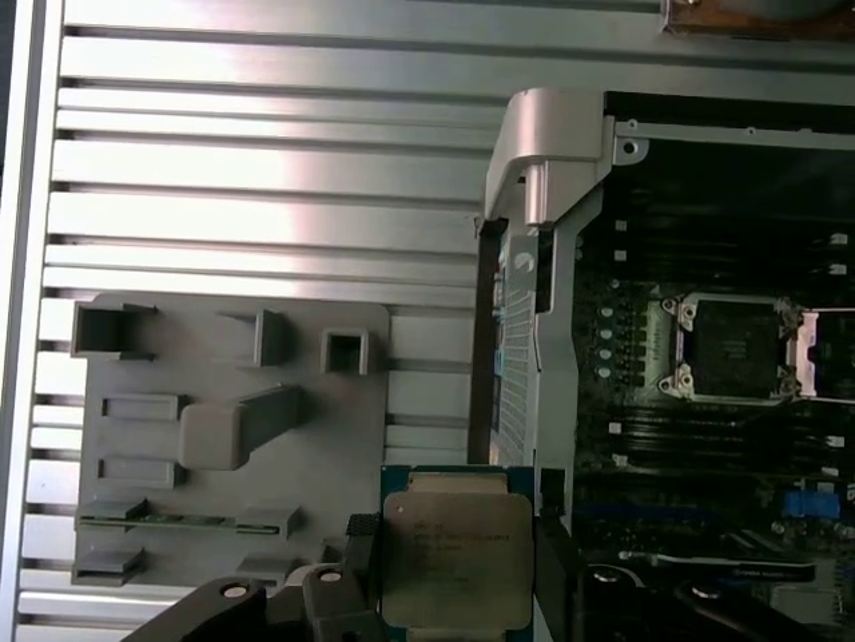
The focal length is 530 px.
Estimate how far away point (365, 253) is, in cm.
39.2
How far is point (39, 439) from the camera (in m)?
0.389
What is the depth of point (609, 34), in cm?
39.8
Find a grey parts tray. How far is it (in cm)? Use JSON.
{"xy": [235, 421], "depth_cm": 24.2}
